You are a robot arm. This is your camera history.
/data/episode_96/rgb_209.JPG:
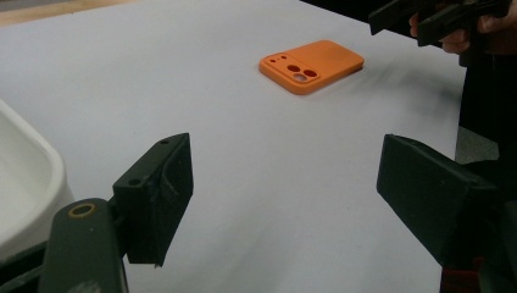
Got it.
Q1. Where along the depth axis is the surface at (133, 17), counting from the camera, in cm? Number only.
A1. 38.5

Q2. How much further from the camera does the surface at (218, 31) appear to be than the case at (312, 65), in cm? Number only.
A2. 5.8

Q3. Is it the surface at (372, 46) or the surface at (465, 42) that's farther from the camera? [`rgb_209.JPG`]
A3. surface at (372, 46)

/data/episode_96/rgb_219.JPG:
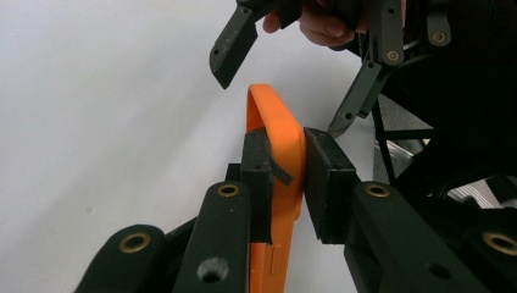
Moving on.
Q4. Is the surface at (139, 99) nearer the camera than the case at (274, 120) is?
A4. no

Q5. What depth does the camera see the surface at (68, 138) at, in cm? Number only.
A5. 21.9

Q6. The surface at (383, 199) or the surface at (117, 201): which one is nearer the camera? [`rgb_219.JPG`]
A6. surface at (383, 199)

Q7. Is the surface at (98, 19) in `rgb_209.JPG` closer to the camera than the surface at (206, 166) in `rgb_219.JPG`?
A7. no

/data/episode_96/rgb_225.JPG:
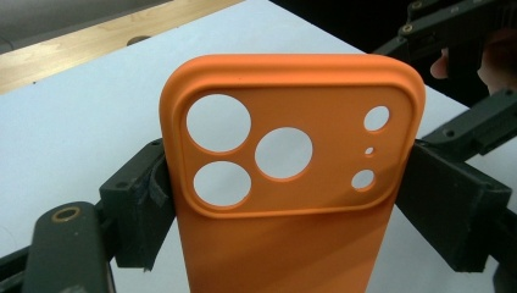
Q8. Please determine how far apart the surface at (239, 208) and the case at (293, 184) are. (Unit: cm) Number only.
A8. 1.7

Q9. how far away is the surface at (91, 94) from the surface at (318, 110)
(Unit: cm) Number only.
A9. 31.1

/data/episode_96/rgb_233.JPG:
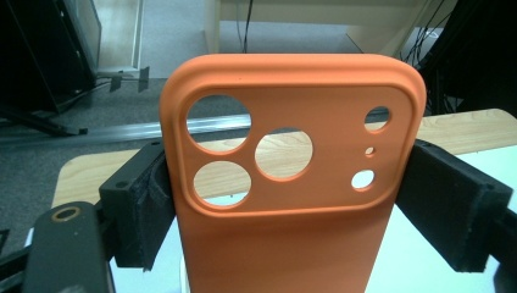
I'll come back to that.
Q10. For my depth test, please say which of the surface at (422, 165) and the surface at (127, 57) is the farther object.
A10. surface at (127, 57)

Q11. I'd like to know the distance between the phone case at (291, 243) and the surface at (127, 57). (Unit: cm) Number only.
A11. 177.7

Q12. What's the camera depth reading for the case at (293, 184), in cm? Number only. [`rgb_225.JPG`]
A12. 7.3

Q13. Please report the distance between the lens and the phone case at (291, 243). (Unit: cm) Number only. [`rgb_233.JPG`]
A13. 8.8

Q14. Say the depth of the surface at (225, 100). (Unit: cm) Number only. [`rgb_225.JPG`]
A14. 32.2

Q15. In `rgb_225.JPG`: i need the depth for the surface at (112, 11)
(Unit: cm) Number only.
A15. 160.1

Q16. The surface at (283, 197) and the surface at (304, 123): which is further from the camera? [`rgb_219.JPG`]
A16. surface at (304, 123)

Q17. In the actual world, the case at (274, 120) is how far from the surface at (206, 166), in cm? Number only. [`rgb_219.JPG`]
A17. 16.7

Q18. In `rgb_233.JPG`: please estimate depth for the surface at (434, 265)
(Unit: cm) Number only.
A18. 29.2

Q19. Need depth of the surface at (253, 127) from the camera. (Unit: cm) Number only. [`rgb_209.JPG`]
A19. 25.0

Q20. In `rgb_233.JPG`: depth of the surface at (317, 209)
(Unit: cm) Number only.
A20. 8.2

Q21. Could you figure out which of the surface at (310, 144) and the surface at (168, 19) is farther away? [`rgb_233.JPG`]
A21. surface at (168, 19)

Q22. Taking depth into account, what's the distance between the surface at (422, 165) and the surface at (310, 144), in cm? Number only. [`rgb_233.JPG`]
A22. 33.9

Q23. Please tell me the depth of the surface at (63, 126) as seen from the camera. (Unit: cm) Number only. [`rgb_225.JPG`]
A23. 26.6

